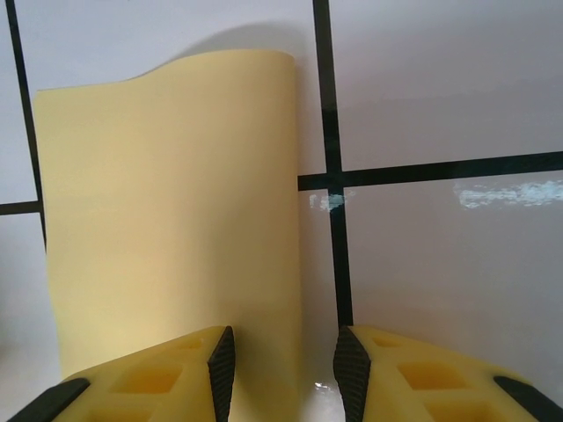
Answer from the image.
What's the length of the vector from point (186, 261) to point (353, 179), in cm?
Somewhere around 5.3 cm.
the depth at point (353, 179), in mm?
Its depth is about 86 mm.
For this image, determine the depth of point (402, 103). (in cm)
8.1 cm from the camera.
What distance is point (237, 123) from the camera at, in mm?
Point (237, 123) sits about 91 mm away.
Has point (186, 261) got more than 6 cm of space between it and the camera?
Yes.
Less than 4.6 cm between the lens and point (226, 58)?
No.
